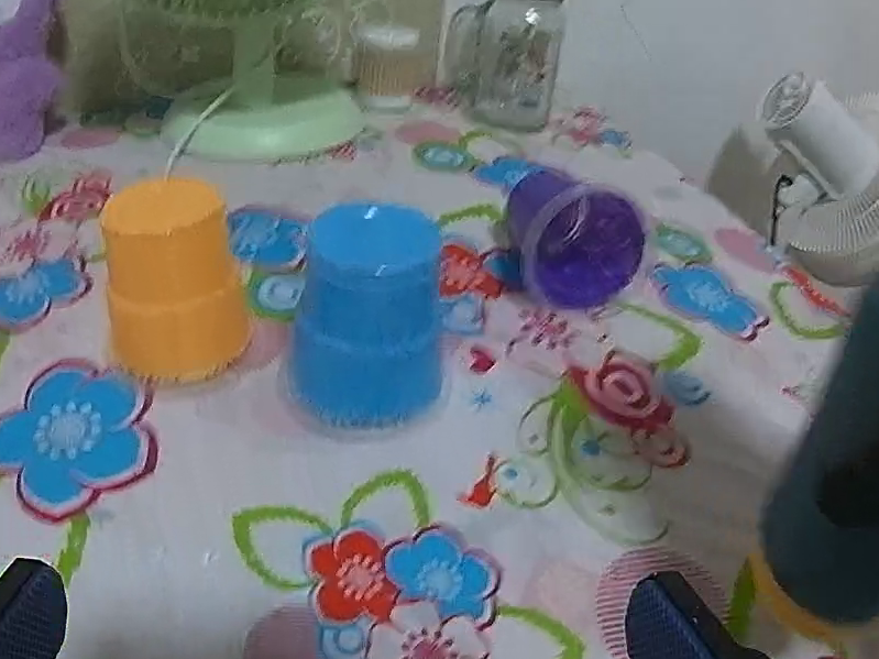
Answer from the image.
### Need to know how long the small container at (366, 335) is before moving on. Answer in a sentence.
Based on the photo, the length of the small container at (366, 335) is estimated at 9.1 cm.

### How wide does the hand have to open to take the small container at (366, 335)? Answer in a sentence.
The estimated width of the small container at (366, 335) is 5.6 cm.

### Which has the larger distance to the camera, the purple cup or the small container at (366, 335)? Answer in a sentence.
Out of the purple cup and the small container at (366, 335), the one further from the camera is the purple cup.

### what's the real distance the small container at (366, 335) to the purple cup at (581, 235)
Answer in a sentence.
The Euclidean distance from the small container at (366, 335) to the purple cup at (581, 235) measures 17.4 cm.

